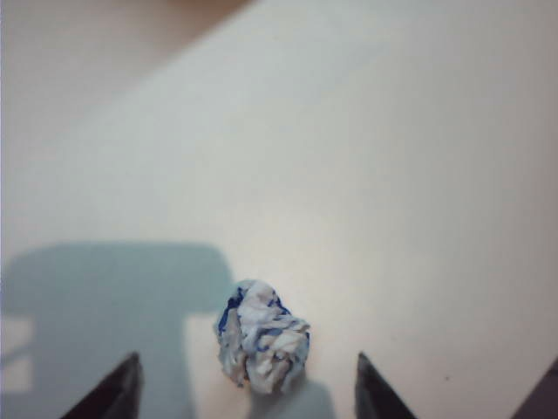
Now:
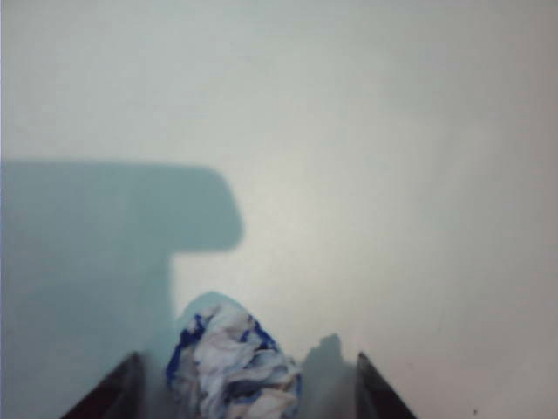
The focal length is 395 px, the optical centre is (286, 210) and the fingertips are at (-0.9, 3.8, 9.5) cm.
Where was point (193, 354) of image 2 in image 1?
[237, 311]
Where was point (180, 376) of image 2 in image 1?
[228, 327]
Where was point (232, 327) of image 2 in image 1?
[262, 294]
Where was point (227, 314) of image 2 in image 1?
[259, 285]
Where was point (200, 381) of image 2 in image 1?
[241, 329]
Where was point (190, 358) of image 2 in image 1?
[235, 313]
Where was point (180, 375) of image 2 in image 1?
[228, 326]
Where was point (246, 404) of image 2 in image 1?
[272, 336]
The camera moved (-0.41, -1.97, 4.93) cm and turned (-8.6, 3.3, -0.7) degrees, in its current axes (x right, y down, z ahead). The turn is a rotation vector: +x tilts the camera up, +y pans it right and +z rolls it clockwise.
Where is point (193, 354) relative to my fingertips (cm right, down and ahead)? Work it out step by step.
Same point in image 1: (237, 311)
Lens distortion: small
With the camera's turn undone = (237, 311) rotated by (8.6, -3.3, 0.7) degrees = (214, 250)
Parallax in y = 250 - 354 = -104 px
Pixels from centre = 250 - 210 = 40 px
Depth = (focal length · move down - pixels from centre · move ahead) / parallax = (395 · (-1.97) - 40 · 4.93) / (-104) = (-778.15 - 197.2) / (-104) = -975.35 / (-104) = 9.4 cm
Right of the camera = (x - centre x) · depth / focal length = (193 - 286) · 9.4 / 395 = -2.2 cm
Down from the camera = (y - centre y) · depth / focal length = (354 - 210) · 9.4 / 395 = 3.4 cm
Offset = (right, down, depth) - fingertips = (-2.2, 3.4, 9.4) - (-0.9, 3.8, 9.5) = (-1.3, -0.4, -0.1) cm
Between the fingers? yes
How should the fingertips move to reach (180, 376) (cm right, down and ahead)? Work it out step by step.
Same point in image 1: (228, 327)
Lens distortion: small
With the camera's turn undone = (228, 327) rotated by (8.6, -3.3, 0.7) degrees = (206, 265)
Parallax in y = 265 - 376 = -111 px
Pixels from centre = 265 - 210 = 55 px
Depth = (focal length · move down - pixels from centre · move ahead) / parallax = (395 · (-1.97) - 55 · 4.93) / (-111) = (-778.15 - 271.15) / (-111) = -1049.3 / (-111) = 9.5 cm
Right of the camera = (x - centre x) · depth / focal length = (180 - 286) · 9.5 / 395 = -2.5 cm
Down from the camera = (y - centre y) · depth / focal length = (376 - 210) · 9.5 / 395 = 4.0 cm
Offset = (right, down, depth) - fingertips = (-2.5, 4.0, 9.5) - (-0.9, 3.8, 9.5) = (-1.6, 0.2, 0.0) cm
Between the fingers? yes
